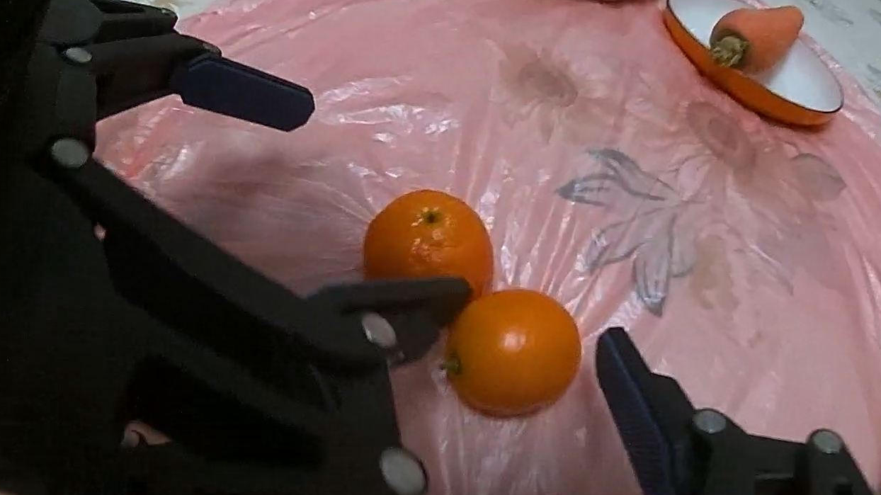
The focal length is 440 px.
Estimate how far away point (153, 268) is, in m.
0.05
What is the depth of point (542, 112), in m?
0.20
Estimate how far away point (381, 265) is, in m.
0.14
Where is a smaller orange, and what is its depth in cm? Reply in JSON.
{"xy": [513, 356], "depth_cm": 11.8}
